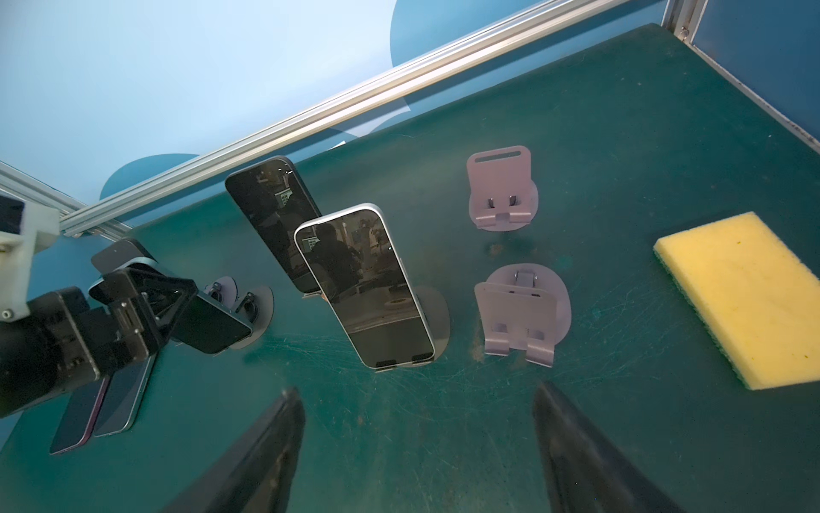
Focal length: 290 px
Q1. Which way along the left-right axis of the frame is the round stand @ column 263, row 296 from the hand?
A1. Left.

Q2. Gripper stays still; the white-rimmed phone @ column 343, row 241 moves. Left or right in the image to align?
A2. Right.

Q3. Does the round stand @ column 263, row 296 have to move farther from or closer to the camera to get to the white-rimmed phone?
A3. Closer.

